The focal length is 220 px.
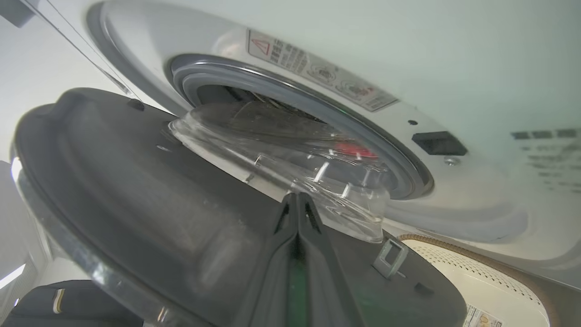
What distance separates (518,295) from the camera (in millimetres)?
370

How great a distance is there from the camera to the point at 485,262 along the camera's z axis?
344 mm

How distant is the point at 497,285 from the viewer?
401 mm

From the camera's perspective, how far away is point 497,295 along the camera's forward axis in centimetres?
40.0

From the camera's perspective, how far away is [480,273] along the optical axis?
16.54 inches

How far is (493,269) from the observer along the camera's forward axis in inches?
14.07
